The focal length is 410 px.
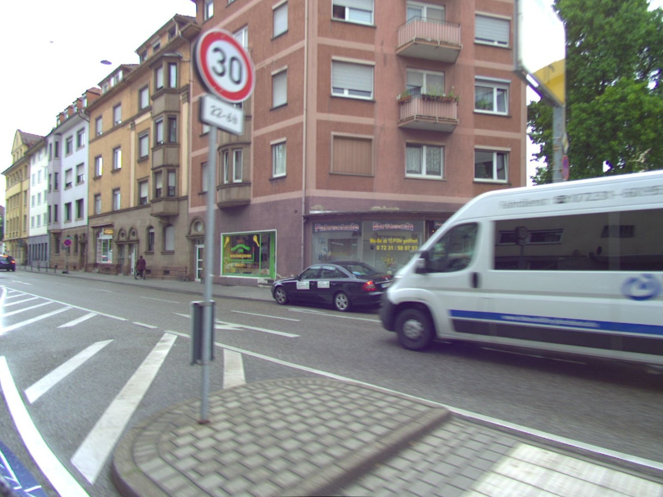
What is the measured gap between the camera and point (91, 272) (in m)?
35.7

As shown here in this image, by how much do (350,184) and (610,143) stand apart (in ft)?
39.0

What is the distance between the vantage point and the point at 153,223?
27674 millimetres

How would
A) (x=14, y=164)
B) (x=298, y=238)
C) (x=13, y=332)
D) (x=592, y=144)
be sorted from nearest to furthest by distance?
1. (x=13, y=332)
2. (x=298, y=238)
3. (x=592, y=144)
4. (x=14, y=164)

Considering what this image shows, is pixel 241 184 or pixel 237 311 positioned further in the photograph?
pixel 241 184

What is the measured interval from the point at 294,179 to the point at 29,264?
50.6m

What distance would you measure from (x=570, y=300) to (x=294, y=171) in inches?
566

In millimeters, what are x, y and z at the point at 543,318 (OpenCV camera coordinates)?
(2633, 844, 5174)

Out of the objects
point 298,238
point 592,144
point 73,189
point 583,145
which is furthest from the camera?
point 73,189

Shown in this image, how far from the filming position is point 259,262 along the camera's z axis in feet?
74.6

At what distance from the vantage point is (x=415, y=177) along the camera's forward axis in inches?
742

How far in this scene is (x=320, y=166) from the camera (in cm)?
1754

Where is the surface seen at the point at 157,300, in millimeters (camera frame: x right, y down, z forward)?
(-6959, 2005, 16417)

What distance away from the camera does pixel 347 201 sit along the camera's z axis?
17.8m

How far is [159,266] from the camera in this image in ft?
88.6

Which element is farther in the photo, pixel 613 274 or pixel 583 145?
pixel 583 145

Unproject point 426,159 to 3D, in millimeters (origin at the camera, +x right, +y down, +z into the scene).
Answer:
(4415, -4021, 19247)

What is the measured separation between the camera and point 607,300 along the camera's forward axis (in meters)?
4.74

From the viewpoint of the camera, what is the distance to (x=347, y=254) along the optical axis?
17307mm

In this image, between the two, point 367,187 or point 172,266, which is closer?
point 367,187

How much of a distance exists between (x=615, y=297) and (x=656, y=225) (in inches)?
33.6

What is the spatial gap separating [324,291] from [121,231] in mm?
24794

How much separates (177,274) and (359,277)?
650 inches
